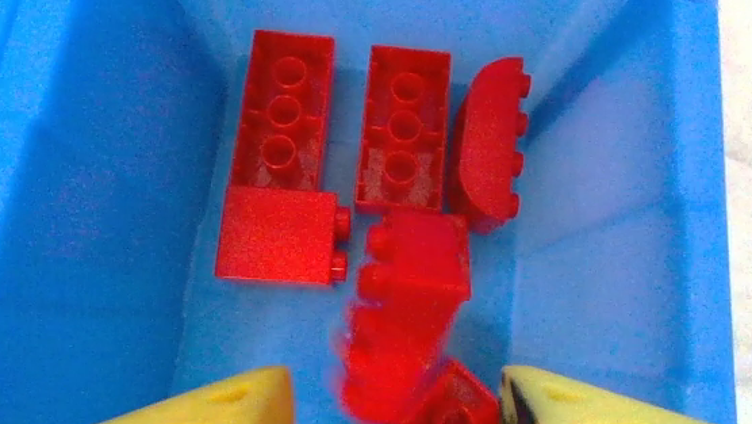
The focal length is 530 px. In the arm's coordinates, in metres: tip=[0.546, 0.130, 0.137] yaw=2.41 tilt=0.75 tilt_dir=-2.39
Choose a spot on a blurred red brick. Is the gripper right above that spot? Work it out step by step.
Blurred red brick: pixel (392, 358)
Going straight down, the gripper lands at: (378, 379)
Gap right in the picture: about 0.005 m
Gap up in the picture: about 0.005 m
Picture right, in the arm's axes = (cos(yaw), sin(yaw)) = (cos(2.41), sin(2.41)) = (-0.744, 0.668)
Picture up, in the arm's axes = (-sin(yaw), cos(yaw)) = (-0.668, -0.744)
Move = gap right * picture right + gap up * picture up = 0.005 * (-0.744, 0.668) + 0.005 * (-0.668, -0.744) = (-0.007, 0.000) m
New position = tip + move = (0.546, 0.130) + (-0.007, 0.000) = (0.539, 0.130) m
Distance to move = sqrt((-0.007)^2 + 0.000^2) = 0.007 m
Lined up (within 0.02 m)? 0.007 < 0.02, so yes
